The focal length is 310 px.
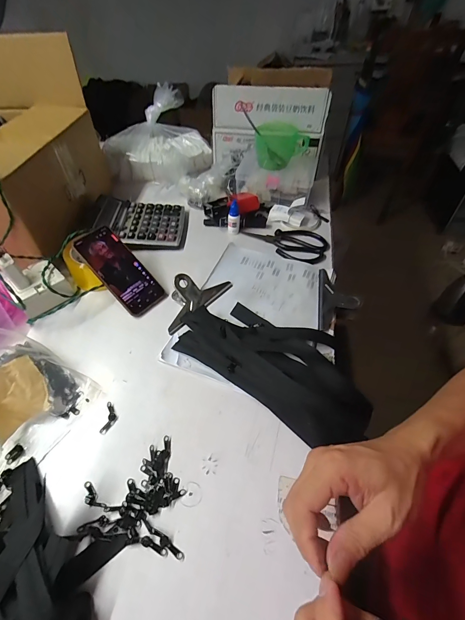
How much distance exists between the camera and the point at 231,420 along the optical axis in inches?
15.66

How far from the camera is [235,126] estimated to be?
0.78 metres

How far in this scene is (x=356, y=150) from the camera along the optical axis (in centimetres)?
196.2

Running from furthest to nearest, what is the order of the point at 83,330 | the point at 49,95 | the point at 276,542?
the point at 49,95 > the point at 83,330 > the point at 276,542

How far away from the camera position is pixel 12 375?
372 mm

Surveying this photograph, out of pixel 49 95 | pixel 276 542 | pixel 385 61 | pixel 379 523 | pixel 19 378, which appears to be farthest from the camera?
pixel 385 61

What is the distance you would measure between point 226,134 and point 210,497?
2.651ft

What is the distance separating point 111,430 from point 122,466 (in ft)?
0.17

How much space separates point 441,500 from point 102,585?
1.269 feet

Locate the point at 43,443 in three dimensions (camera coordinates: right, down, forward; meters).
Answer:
(-0.245, 0.172, 0.376)

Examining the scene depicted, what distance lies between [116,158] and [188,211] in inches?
9.52

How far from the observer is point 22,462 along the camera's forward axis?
0.36m

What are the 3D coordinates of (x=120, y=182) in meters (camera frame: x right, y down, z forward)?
(-0.309, -0.349, 0.843)

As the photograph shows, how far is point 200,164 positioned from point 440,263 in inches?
64.17

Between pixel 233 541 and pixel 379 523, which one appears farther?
pixel 233 541

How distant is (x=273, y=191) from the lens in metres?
0.74

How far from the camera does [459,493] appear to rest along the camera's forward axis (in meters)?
0.36

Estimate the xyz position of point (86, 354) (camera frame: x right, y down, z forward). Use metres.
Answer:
(-0.230, 0.071, 0.468)

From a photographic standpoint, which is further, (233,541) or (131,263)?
(131,263)

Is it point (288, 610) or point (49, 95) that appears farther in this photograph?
point (49, 95)

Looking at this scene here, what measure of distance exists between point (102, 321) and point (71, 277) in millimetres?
128

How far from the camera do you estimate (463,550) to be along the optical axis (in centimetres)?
33.7

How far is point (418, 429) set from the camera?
27.6cm
